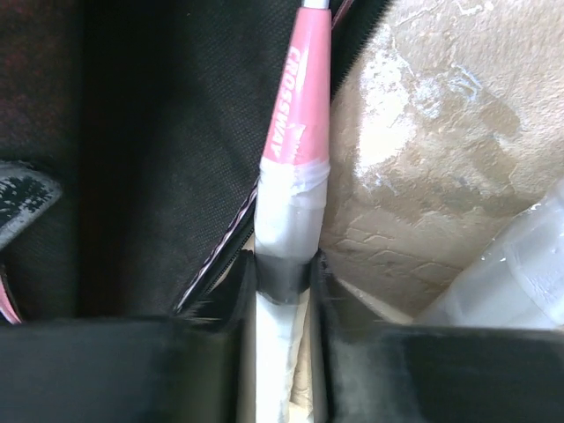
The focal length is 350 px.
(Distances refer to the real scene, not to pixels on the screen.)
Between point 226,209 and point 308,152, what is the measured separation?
55mm

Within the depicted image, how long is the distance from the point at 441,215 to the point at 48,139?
4.78 inches

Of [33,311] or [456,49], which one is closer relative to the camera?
[456,49]

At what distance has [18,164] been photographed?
0.092m

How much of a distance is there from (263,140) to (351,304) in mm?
69

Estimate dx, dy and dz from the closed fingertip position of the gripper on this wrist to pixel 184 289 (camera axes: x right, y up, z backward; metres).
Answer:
(-0.054, -0.020, -0.033)

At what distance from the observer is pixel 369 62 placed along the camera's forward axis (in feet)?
0.355

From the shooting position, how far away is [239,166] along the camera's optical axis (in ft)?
0.448

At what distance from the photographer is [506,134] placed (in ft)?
0.315

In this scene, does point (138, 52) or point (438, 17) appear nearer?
point (438, 17)

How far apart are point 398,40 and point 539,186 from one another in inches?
2.28

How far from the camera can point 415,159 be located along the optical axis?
0.112 meters

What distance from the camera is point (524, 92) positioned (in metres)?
0.090

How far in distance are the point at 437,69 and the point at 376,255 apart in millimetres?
68

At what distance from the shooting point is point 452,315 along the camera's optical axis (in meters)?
0.103

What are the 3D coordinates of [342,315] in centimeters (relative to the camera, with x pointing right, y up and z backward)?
(1.3, -2.3, -8.3)

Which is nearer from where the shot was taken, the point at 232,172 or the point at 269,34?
the point at 269,34

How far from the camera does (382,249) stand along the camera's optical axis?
0.435 ft

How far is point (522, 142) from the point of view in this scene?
0.095m

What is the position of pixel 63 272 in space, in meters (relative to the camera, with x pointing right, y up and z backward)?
(-0.086, -0.021, -0.130)

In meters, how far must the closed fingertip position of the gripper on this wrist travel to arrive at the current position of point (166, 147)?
0.071

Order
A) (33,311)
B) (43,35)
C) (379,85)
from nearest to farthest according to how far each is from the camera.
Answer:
(43,35) → (379,85) → (33,311)

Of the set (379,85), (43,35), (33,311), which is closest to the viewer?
(43,35)

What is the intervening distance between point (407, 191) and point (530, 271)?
44mm

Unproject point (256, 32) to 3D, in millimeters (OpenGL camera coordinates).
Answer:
(-11, 61, -114)

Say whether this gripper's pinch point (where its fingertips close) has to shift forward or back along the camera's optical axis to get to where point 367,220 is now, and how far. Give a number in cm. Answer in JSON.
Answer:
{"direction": "back", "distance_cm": 1.8}

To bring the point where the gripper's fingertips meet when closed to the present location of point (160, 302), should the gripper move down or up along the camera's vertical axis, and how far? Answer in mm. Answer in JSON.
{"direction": "down", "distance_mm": 30}
